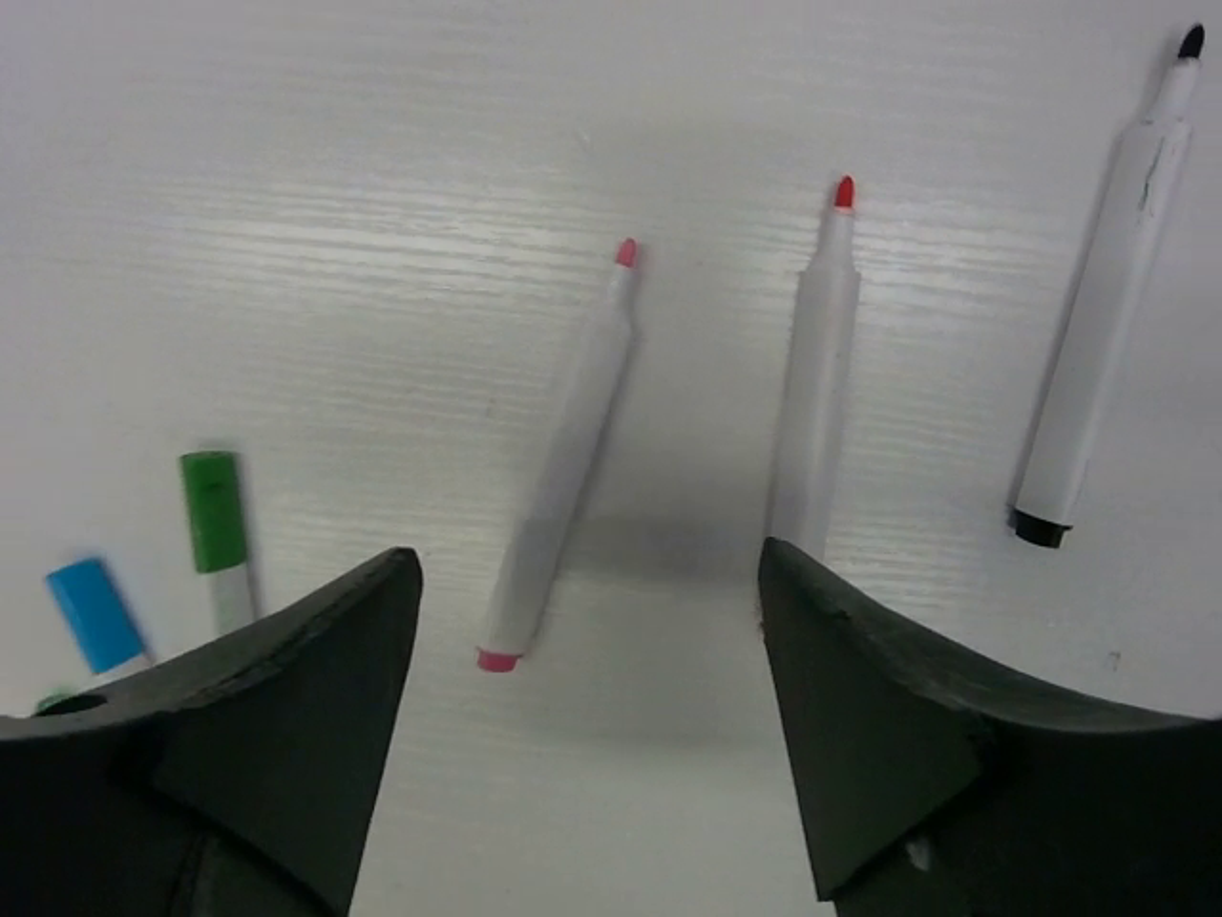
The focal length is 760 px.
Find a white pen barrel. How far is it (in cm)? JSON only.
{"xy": [1135, 209], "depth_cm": 16.3}
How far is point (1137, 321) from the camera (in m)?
0.168
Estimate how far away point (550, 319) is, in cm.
18.1
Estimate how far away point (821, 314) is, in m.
0.174
